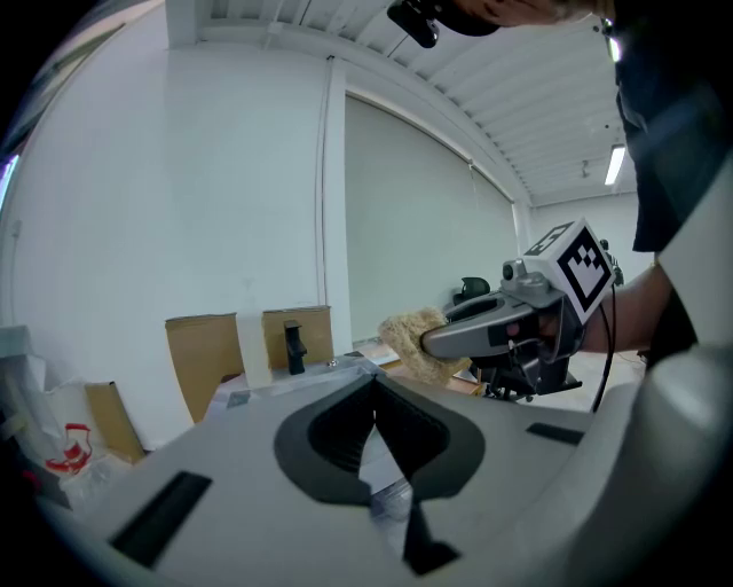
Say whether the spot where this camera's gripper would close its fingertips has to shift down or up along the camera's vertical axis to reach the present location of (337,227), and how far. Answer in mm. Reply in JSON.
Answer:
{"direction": "up", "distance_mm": 322}

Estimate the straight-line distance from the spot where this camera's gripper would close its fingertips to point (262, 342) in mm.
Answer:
452

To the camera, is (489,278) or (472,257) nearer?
(472,257)

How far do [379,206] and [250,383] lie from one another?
3.687 ft

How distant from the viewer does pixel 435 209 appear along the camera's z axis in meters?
1.363

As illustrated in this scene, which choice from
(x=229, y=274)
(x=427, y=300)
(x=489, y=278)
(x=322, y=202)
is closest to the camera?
(x=229, y=274)

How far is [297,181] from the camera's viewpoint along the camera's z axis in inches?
24.82

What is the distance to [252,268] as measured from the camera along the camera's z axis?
1.822ft

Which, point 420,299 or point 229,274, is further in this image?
point 420,299

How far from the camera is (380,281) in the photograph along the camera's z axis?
105.8cm

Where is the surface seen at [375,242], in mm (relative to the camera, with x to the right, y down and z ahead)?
(36, -301, 1040)

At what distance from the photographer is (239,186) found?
0.516m

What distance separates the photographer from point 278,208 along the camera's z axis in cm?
59.9

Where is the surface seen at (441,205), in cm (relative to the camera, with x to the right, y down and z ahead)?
(65.7, -77.8, 141.1)

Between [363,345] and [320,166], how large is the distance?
0.965 metres

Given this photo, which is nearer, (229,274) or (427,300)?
(229,274)

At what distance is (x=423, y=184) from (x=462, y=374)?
1555 mm

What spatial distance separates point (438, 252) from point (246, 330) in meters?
1.374

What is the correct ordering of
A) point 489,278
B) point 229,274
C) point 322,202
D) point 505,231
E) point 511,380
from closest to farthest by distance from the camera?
point 229,274 < point 322,202 < point 511,380 < point 489,278 < point 505,231

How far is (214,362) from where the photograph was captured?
0.450 m

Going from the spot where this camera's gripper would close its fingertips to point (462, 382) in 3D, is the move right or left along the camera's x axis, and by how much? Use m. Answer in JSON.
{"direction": "right", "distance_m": 0.593}

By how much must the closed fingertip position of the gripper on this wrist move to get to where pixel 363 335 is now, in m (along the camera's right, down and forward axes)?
(-0.041, 0.207, 0.889)

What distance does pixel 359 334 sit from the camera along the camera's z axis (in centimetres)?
98.2

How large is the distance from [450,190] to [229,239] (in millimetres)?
1860

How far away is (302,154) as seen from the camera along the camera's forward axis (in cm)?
63.4

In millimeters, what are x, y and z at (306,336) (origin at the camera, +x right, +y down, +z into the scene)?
(-236, 170, 618)

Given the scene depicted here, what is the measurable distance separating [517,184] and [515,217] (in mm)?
701
